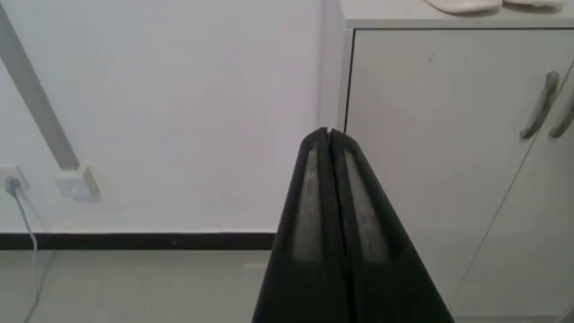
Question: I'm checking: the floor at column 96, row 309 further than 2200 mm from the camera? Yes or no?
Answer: no

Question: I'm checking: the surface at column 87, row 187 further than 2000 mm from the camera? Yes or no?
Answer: no

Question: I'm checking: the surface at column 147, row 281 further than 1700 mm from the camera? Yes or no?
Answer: no

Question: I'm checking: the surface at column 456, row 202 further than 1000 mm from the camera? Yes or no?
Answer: no

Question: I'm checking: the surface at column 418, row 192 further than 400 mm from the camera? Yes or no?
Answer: yes

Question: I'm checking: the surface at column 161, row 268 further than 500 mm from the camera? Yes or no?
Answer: yes

